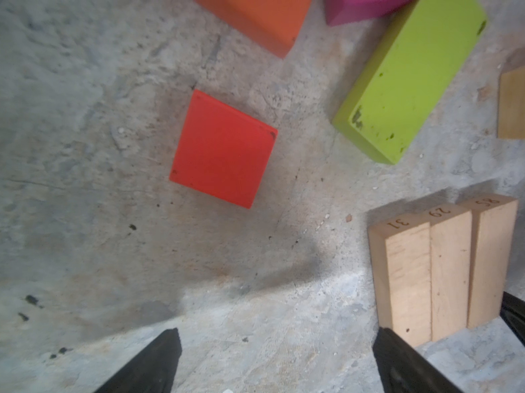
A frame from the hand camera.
If the red cube located at (x=223, y=148) rolls and bumps the lime-green brick located at (x=409, y=75), does the lime-green brick located at (x=409, y=75) get pushed right or left as the camera sees it?
Answer: right
Seen from in front of a backlit sign showing this photo, does the orange brick located at (x=262, y=20) appear to the right or left of the lime-green brick located at (x=409, y=75)?
Answer: left
